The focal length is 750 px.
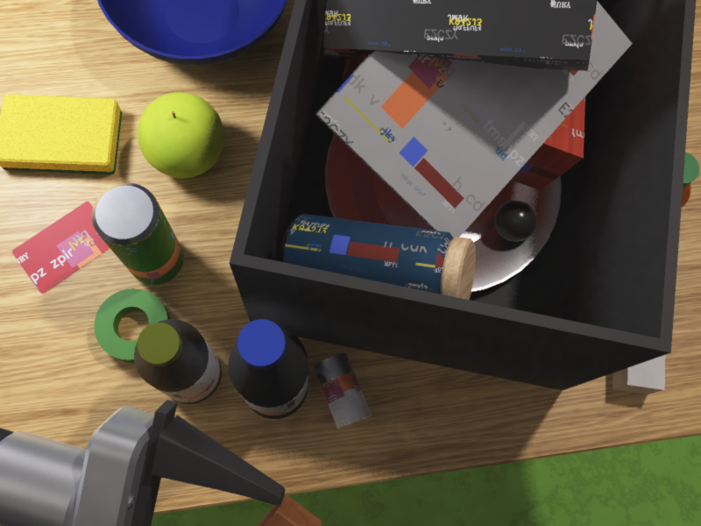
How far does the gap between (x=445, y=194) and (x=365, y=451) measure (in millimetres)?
248

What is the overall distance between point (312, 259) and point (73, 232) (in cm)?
27.0

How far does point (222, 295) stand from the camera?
0.72 metres

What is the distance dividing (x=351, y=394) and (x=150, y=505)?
0.31 metres

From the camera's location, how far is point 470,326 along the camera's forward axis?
1.761ft

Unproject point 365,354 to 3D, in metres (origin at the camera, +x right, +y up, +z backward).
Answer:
(0.014, -0.087, -0.708)

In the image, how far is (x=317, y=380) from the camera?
2.293 ft

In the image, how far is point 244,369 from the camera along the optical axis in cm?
52.5

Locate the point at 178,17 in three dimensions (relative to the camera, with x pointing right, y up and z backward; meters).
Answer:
(-0.182, 0.260, -0.793)

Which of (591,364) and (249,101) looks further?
(249,101)

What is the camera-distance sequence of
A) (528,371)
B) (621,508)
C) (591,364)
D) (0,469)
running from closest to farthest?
(0,469), (591,364), (528,371), (621,508)

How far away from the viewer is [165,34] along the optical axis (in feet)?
2.57

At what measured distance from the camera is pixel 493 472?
149.3 cm

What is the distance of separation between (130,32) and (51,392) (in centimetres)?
35.9

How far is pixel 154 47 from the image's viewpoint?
760 mm

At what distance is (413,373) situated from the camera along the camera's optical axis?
2.316ft

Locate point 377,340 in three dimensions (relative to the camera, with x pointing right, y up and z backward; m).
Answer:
(0.023, -0.067, -0.652)

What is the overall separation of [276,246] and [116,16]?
286 mm

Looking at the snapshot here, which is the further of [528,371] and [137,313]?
[137,313]

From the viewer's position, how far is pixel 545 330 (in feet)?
1.66

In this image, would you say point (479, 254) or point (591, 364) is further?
point (479, 254)

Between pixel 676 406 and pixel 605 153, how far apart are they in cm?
24.8

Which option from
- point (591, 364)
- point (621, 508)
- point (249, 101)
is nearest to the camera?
point (591, 364)
